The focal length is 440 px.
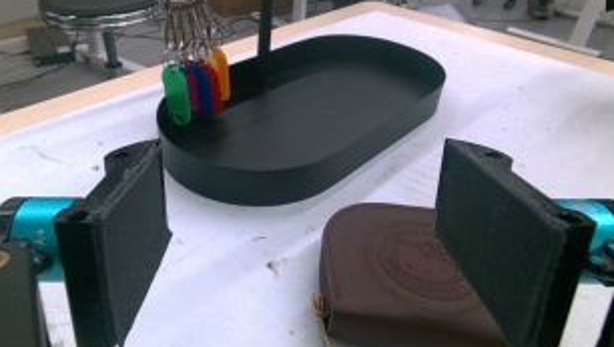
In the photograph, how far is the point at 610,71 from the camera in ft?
1.843

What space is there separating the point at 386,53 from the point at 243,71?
6.58 inches

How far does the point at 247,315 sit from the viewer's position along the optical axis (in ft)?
0.730

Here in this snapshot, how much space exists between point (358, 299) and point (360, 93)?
0.276 m

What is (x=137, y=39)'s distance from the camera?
2200mm

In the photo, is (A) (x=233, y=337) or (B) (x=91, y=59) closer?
(A) (x=233, y=337)

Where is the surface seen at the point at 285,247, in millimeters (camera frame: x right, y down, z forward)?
(-13, 45, 263)

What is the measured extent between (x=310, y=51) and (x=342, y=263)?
0.308 m

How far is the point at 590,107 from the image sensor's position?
0.458 m

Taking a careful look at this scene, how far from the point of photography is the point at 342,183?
1.050 ft

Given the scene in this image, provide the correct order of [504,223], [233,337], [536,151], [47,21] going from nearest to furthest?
1. [504,223]
2. [233,337]
3. [536,151]
4. [47,21]

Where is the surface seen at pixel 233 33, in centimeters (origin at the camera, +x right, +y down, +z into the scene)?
(-41.1, -78.4, 238.6)

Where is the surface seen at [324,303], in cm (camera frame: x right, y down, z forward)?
(0.8, 6.4, 21.6)

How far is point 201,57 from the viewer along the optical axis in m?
0.321

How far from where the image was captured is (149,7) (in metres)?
1.062

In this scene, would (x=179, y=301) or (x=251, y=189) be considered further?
(x=251, y=189)

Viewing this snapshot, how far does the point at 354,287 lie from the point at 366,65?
0.335 meters

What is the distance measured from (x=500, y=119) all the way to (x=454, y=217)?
1.145 ft

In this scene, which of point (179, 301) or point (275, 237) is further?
point (275, 237)

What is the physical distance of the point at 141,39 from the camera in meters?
2.206

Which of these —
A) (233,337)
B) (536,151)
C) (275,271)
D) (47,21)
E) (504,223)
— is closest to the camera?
(504,223)

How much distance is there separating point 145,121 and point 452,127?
27.2 cm

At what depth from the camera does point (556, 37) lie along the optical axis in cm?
264.1
